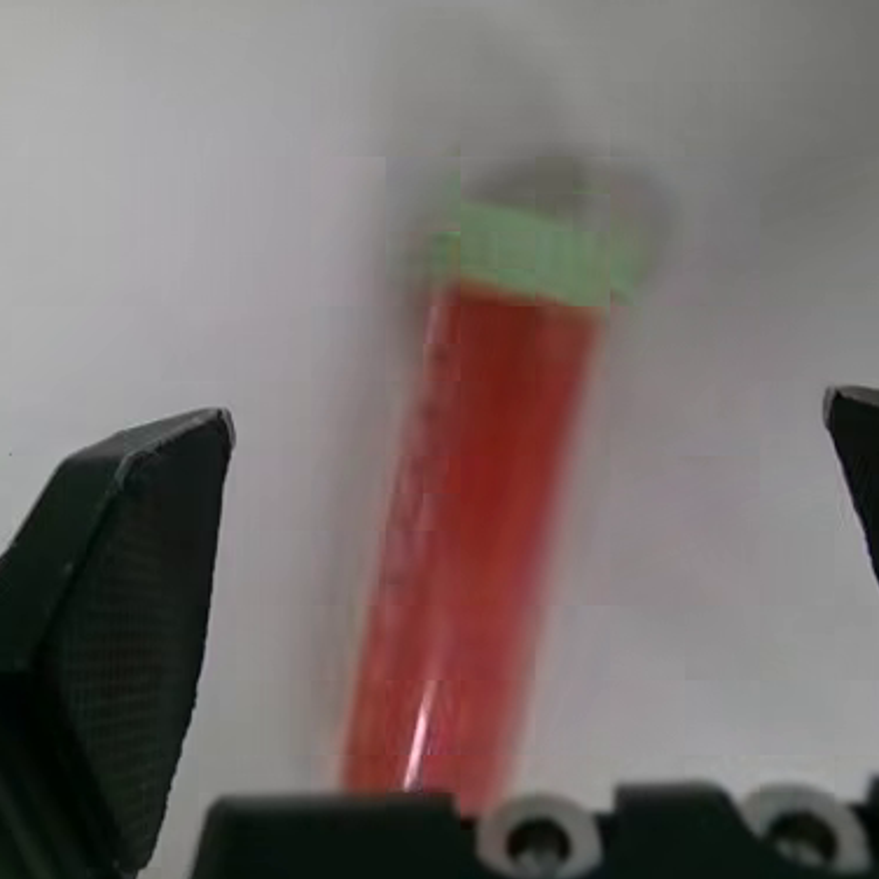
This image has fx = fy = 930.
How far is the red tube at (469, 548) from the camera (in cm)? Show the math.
Physical size ~ 2.5 cm
Edge pixels: (387, 533), (543, 563)
Size in pixels = sqrt((543 - 387)**2 + (563 - 533)**2) = 159 px
Depth = focal length * physical size / size in pixels = 930 * 2.5 / 159 = 14.6 cm
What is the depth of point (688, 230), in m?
0.141
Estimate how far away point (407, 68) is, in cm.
14.5
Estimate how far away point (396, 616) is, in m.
0.144
